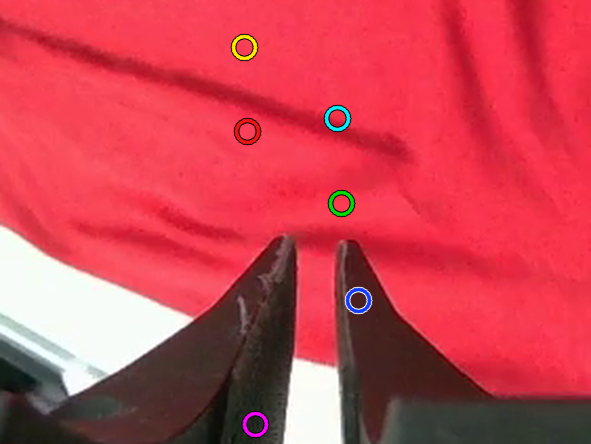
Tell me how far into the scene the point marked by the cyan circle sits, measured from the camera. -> 25.2 cm
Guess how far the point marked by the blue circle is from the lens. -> 11.4 cm
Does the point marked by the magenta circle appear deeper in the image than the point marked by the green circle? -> No
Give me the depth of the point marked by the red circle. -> 27.8 cm
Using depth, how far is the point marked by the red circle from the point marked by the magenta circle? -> 18.1 cm
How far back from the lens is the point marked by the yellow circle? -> 26.2 cm
